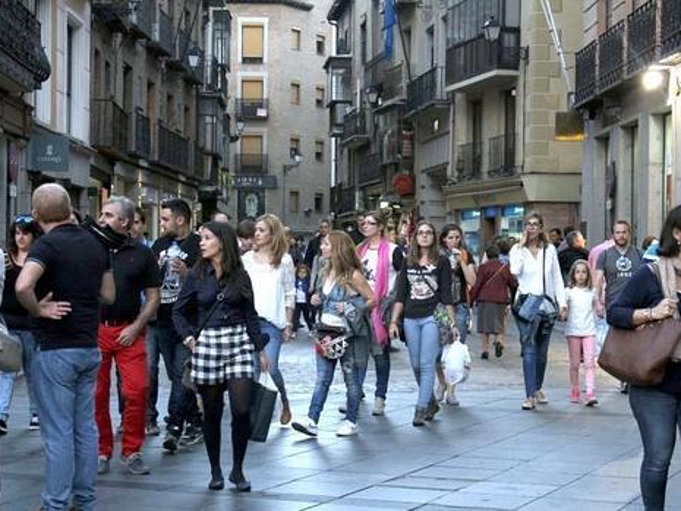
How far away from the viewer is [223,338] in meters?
8.67

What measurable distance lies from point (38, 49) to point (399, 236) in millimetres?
6457

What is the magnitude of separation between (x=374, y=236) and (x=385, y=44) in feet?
130

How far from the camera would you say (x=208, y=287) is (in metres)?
8.80

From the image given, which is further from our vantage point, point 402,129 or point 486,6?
point 402,129

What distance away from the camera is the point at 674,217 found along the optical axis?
6.63 m

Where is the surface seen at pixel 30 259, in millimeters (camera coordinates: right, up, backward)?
(-1614, -23, -7206)

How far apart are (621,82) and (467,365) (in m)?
15.4

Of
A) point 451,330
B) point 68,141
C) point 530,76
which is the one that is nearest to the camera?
point 451,330

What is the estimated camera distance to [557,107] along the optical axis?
1412 inches

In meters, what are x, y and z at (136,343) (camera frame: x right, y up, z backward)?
(-1.34, -0.58, -9.09)

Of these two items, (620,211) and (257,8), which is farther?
(257,8)

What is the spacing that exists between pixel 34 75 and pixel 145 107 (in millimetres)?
15191

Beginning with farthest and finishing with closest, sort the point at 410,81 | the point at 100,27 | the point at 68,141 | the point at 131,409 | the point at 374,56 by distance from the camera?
the point at 374,56 > the point at 410,81 > the point at 100,27 > the point at 68,141 > the point at 131,409

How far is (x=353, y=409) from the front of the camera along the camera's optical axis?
11.1 metres

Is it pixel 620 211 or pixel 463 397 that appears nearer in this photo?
pixel 463 397

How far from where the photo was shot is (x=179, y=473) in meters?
9.23

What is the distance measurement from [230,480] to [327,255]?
3345 mm

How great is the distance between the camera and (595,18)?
101 feet

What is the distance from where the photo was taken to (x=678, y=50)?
23.1m

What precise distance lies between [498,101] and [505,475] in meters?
30.9

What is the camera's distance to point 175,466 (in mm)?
9534

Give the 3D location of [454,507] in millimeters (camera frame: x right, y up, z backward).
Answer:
(662, -1460, -8010)
